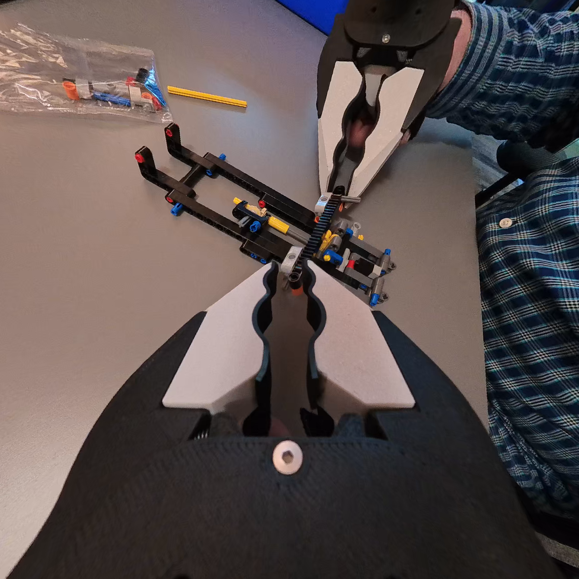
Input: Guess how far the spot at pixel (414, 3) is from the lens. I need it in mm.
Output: 165
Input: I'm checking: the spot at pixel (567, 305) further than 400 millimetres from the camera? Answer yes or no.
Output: No.
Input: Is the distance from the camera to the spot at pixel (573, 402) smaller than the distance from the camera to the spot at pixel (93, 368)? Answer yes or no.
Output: No.
